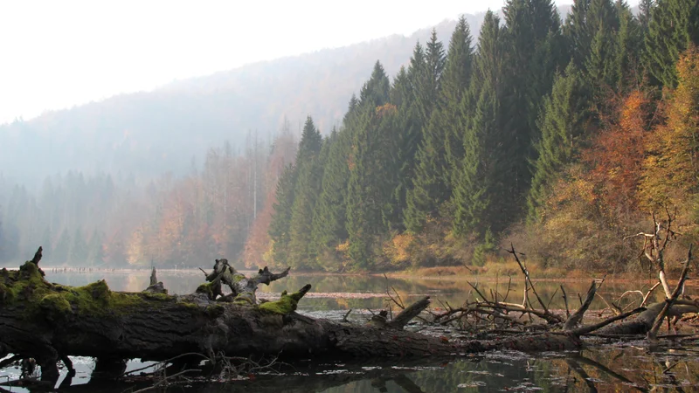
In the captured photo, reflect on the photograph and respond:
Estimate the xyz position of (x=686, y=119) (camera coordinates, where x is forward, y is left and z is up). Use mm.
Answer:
(28016, -16902, 3880)

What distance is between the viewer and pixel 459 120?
50125 mm

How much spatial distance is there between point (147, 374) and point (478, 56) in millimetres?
51325

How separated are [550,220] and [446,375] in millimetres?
29993

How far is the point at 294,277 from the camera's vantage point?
175 ft

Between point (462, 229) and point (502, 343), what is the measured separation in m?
36.3

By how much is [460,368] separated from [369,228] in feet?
164

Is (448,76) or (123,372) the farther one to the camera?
(448,76)

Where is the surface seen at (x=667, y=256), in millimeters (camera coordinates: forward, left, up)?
(24688, -14083, -2647)

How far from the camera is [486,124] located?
1820 inches

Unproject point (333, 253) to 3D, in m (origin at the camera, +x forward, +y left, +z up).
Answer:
(61.78, 1.79, -6.33)

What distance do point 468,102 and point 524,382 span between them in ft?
147

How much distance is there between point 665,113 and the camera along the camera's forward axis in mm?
31734

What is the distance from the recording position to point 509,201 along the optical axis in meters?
45.2

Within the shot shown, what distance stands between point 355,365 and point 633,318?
6.51 m

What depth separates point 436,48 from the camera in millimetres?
67062

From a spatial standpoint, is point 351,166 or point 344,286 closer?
point 344,286

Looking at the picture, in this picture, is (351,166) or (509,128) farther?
(351,166)

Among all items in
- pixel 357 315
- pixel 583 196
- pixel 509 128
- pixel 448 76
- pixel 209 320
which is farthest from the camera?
pixel 448 76

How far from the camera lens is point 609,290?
75.7ft

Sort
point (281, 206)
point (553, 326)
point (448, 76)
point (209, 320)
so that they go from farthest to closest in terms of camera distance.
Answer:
1. point (281, 206)
2. point (448, 76)
3. point (553, 326)
4. point (209, 320)

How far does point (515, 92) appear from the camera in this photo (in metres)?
49.3

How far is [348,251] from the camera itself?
5859 centimetres
